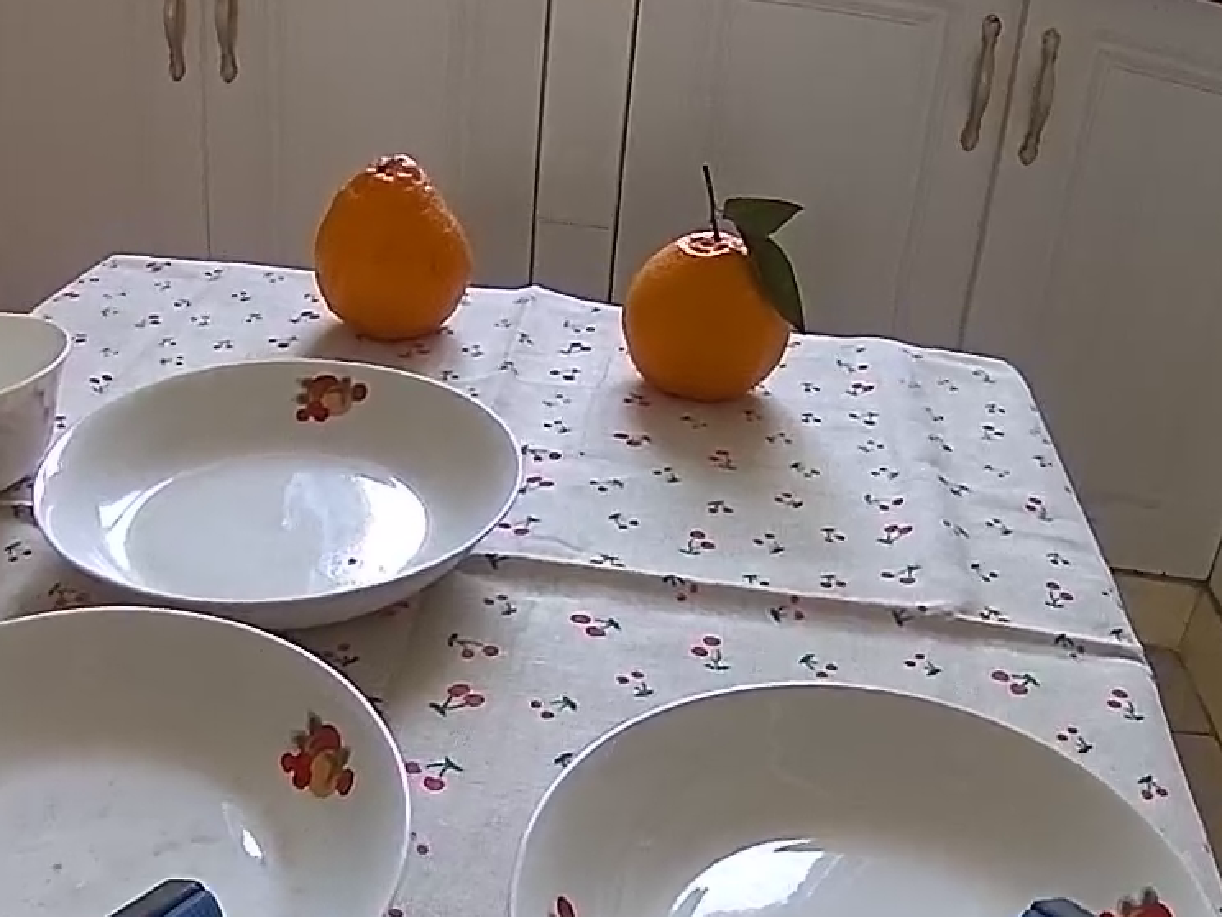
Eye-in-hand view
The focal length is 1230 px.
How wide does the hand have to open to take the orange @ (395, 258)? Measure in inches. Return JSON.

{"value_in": 3.2}

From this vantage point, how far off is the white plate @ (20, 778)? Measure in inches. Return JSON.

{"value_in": 12.9}

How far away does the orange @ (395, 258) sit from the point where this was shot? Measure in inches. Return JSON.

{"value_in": 23.5}

